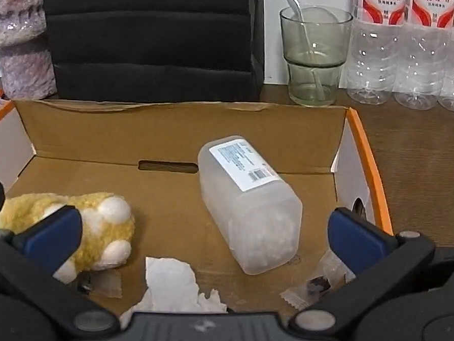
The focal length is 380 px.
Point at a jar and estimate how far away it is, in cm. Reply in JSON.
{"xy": [248, 207], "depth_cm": 22.3}
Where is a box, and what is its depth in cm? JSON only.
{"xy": [185, 120], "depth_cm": 32.5}
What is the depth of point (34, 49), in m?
0.475
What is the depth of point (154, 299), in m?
0.184
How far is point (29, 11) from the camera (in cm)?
43.8
